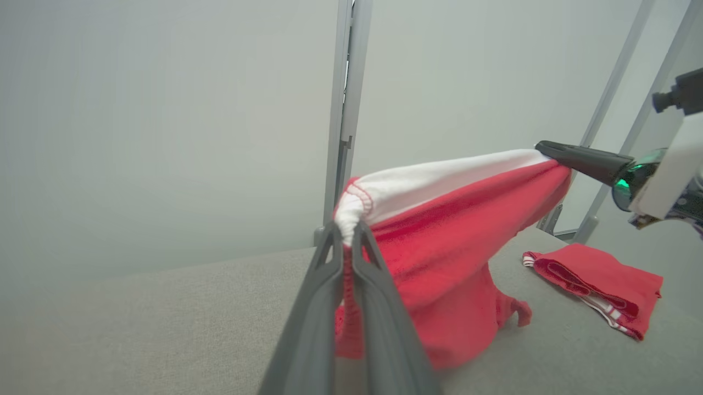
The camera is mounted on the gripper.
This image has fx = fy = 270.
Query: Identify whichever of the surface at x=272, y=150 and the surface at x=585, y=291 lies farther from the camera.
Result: surface at x=272, y=150
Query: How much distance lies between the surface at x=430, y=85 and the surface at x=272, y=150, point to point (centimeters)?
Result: 44.5
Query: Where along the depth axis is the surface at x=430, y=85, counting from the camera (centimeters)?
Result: 70.7
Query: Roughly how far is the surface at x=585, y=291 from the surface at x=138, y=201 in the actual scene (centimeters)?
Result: 85.9
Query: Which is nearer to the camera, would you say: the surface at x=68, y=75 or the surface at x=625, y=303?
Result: surface at x=625, y=303
